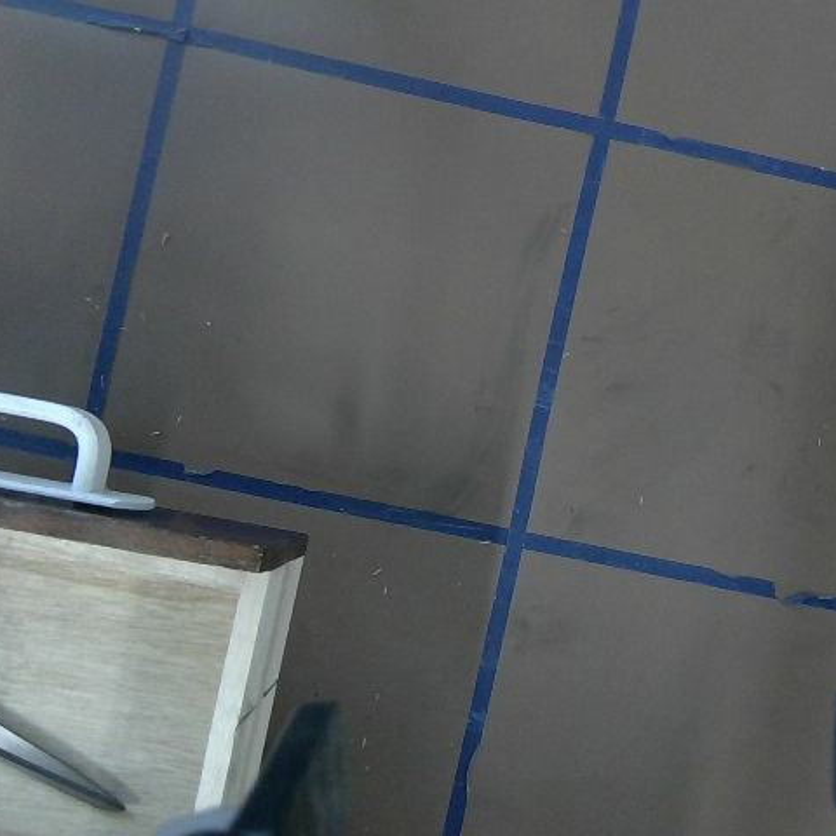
[request] How much should the claw move across and up or down to aim at the white handle? No need to be exact.
[reply] Left: 17 centimeters, up: 3 centimeters.
